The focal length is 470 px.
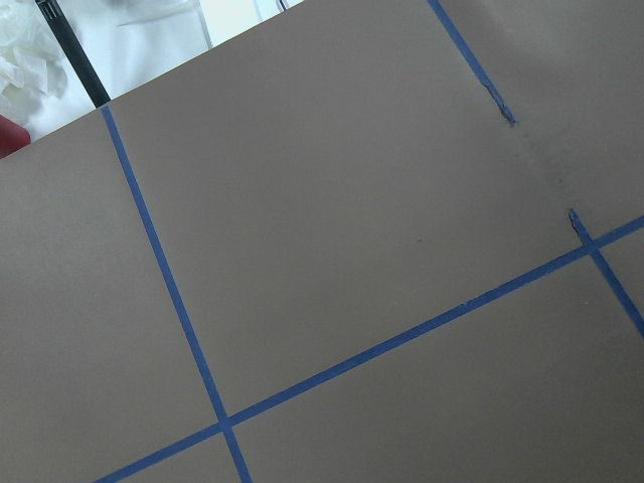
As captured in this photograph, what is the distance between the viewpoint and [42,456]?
1.620ft

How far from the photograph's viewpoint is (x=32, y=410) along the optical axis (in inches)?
19.91

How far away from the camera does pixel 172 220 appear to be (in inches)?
20.75

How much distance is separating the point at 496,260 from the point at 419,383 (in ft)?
0.473

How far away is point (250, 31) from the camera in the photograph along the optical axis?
1.842ft

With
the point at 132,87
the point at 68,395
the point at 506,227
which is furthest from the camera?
the point at 132,87

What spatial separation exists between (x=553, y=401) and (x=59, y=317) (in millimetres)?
520

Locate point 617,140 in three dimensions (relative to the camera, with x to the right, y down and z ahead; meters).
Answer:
(0.298, -0.105, 0.472)

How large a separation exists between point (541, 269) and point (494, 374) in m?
0.113

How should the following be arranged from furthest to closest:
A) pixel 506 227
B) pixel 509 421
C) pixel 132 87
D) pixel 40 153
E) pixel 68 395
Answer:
pixel 132 87
pixel 40 153
pixel 68 395
pixel 506 227
pixel 509 421

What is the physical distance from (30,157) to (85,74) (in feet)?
0.427

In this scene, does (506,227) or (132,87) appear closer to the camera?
(506,227)

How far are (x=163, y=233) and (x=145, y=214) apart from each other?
0.109ft

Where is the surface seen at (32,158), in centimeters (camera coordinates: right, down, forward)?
(-35.5, -10.5, 57.1)

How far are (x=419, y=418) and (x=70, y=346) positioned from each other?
0.379 meters

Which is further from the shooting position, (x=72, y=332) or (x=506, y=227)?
(x=72, y=332)

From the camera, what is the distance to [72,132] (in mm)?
570

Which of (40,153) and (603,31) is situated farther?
(40,153)

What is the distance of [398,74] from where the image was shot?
1.712 feet

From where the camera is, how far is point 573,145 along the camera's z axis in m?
0.477

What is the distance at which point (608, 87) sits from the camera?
19.05 inches

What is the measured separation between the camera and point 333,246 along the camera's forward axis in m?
0.494

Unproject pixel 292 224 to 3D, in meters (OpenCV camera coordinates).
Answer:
(-0.033, -0.021, 0.505)
